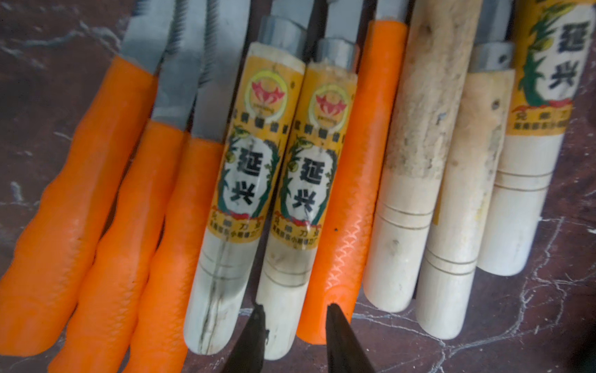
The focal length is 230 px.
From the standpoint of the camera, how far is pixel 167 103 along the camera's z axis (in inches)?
3.42

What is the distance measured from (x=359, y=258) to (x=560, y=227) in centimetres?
12.9

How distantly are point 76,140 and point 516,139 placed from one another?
0.172m

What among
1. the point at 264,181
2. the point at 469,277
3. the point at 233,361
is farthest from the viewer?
the point at 469,277

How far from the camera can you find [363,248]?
0.111 m

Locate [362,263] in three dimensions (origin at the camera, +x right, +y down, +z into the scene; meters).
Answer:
(0.031, 0.035, 0.114)

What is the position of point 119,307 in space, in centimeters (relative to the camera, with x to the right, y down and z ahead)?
(-8.6, 5.4, 11.3)

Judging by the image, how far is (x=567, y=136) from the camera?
0.391 ft

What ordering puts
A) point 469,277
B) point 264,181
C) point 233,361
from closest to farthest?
point 233,361 < point 264,181 < point 469,277

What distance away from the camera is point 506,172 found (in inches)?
4.02

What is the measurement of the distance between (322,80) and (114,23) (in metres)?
0.077

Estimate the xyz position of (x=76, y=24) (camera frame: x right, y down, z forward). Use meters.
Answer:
(-0.079, -0.054, 0.081)

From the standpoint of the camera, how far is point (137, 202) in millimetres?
95

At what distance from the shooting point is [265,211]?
97 mm

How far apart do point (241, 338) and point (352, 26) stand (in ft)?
0.348

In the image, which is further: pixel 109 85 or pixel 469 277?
pixel 469 277

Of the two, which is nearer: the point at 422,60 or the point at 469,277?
the point at 422,60

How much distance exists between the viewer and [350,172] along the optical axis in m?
0.101

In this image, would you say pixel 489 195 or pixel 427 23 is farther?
pixel 489 195

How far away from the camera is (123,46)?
0.079 meters

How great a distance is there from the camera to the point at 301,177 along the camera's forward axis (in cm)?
8.9

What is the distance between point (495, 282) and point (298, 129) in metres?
0.162

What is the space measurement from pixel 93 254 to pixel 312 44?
0.125 meters
